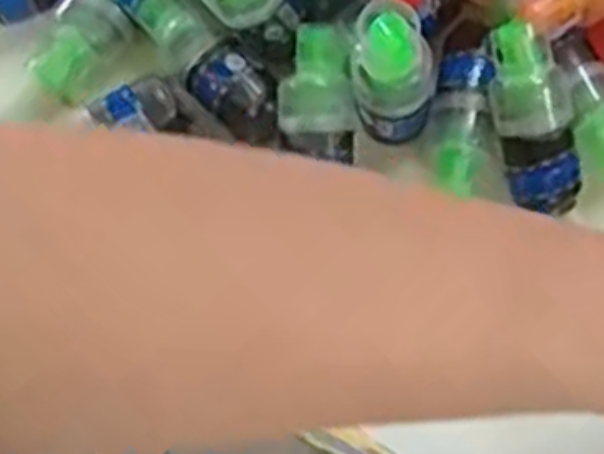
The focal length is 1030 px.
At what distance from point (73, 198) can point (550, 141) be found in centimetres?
23.1

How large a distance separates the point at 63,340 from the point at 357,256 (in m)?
0.07

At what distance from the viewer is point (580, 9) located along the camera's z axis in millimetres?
418

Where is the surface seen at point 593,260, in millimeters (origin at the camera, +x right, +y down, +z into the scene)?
(79, 9, 276)

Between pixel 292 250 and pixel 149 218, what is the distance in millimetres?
38

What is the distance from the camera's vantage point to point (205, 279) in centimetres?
24.7

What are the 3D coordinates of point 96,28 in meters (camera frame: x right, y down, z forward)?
(-0.085, -0.082, 0.464)

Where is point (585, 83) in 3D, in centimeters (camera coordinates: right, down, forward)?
(11.6, -5.9, 42.2)

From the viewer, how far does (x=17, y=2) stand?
474 millimetres

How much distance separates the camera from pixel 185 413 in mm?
259

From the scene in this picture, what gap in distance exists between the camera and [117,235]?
0.766 ft

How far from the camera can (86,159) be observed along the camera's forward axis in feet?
0.76

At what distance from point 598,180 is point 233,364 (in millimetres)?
228

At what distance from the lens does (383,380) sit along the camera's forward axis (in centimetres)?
27.4

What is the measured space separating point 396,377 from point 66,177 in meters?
0.10

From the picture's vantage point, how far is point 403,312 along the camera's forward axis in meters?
0.27

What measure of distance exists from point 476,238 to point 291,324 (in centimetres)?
5.4

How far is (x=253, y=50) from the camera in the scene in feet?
1.47
